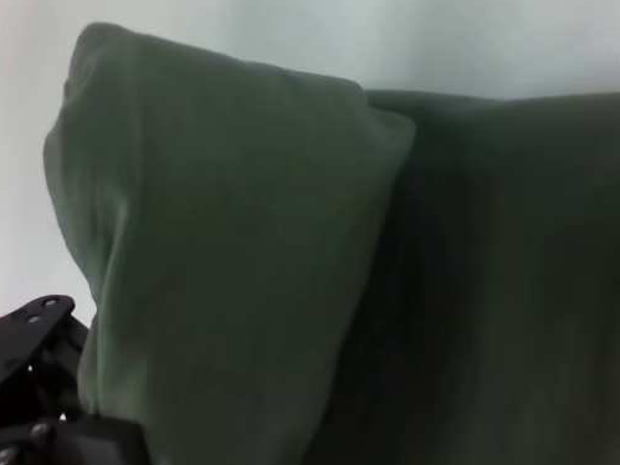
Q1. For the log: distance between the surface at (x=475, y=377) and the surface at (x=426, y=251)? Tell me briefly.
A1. ~5.6 cm

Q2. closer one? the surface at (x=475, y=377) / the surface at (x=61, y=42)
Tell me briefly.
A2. Looks like the surface at (x=475, y=377).

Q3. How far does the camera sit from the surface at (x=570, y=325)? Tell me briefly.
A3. Its depth is about 29.4 cm.

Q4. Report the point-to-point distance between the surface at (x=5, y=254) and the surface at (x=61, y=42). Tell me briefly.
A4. Somewhere around 16.6 cm.

